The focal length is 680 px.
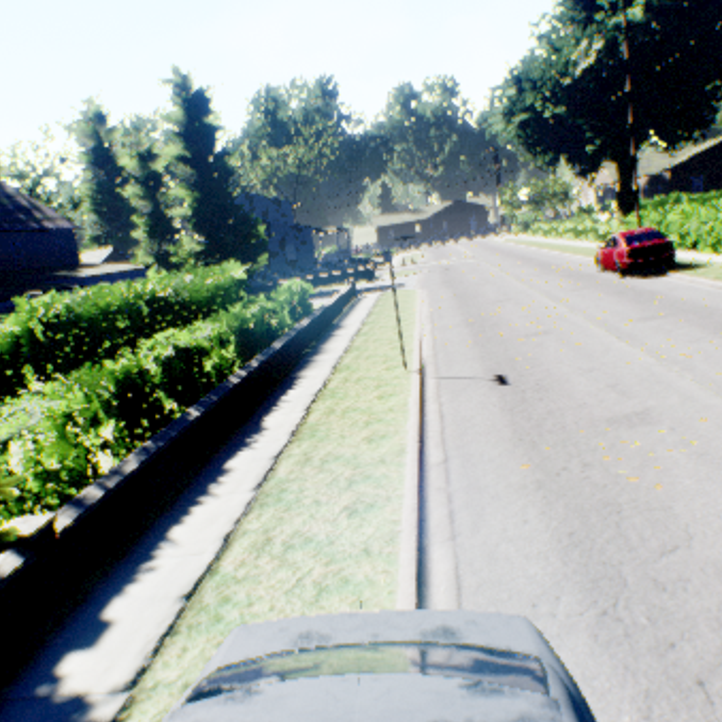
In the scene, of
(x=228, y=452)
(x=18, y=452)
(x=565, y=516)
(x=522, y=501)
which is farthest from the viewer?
(x=18, y=452)

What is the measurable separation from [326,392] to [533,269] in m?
25.0

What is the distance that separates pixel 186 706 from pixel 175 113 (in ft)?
159

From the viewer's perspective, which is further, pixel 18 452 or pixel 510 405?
pixel 18 452

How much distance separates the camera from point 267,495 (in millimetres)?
8602

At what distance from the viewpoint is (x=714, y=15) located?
5063 centimetres

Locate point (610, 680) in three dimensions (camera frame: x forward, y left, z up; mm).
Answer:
(4481, -1649, -2129)

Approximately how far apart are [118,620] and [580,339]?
1261 cm

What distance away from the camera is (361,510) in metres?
7.67

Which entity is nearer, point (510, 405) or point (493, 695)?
point (493, 695)

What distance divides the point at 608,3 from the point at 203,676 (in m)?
59.1

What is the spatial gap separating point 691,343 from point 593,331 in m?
3.11

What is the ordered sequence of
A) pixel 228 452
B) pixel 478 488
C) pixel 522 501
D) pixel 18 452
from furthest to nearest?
pixel 18 452, pixel 228 452, pixel 478 488, pixel 522 501

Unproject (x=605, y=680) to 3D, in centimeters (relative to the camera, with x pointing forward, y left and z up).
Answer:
(449, -162, -213)

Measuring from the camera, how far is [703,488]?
7138 millimetres

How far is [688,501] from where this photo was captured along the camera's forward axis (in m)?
6.89

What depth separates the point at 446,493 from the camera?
8097 millimetres

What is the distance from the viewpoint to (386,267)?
204ft

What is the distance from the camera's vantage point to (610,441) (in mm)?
8940

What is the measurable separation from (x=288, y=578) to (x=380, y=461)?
3166mm

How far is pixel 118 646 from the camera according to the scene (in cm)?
556

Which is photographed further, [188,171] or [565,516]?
[188,171]

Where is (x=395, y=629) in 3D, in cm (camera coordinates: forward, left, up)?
(328, -16, -132)
